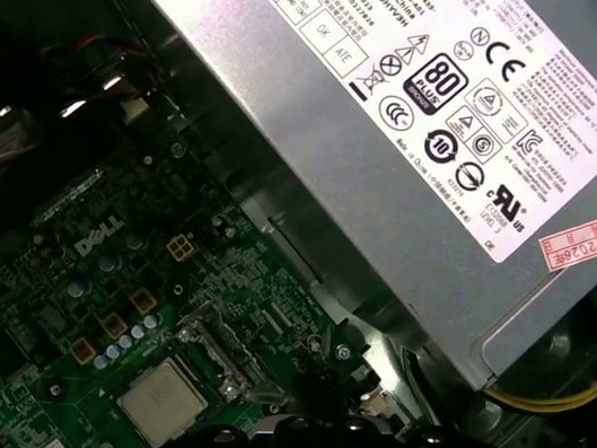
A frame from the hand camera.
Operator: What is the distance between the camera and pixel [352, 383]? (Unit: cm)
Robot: The range from the camera to pixel [352, 383] is 22.4 cm.
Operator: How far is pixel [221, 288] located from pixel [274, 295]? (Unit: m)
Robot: The straight-line distance between pixel [221, 288] and pixel [274, 295] is 0.027 m.
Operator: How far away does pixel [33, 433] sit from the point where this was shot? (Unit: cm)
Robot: The distance from the camera to pixel [33, 433] is 21.2 cm.
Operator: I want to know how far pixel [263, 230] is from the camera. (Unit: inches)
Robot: Pixel [263, 230] sits 9.2 in from the camera.
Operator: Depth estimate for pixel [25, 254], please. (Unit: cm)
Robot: Looking through the camera, pixel [25, 254] is about 21.9 cm away.
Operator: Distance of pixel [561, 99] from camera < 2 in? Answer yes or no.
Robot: no
